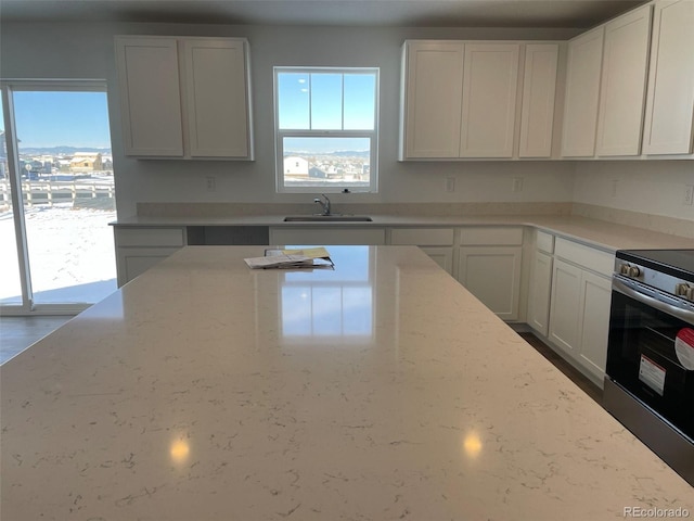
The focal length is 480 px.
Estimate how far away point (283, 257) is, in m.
2.012
